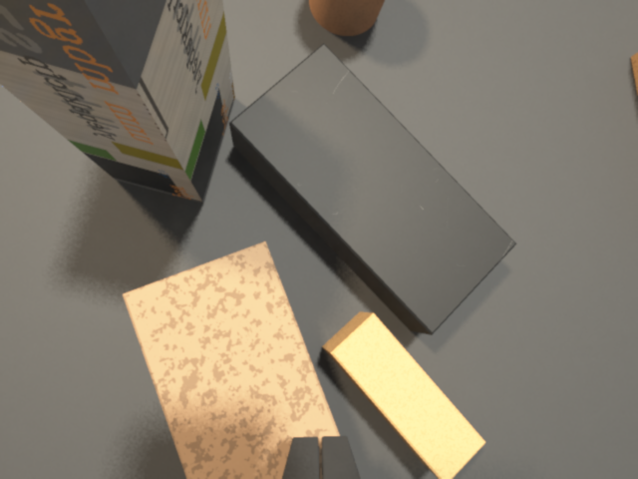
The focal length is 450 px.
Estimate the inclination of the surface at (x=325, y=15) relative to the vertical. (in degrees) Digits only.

1

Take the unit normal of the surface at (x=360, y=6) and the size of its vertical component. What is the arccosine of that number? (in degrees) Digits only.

89

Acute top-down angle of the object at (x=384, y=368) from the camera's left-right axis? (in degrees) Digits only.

49

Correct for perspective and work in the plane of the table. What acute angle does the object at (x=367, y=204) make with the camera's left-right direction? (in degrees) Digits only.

46

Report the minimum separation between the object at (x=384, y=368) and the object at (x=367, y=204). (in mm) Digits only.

11

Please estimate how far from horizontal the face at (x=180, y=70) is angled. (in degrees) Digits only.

90

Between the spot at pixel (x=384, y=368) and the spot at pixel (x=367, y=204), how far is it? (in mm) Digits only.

64

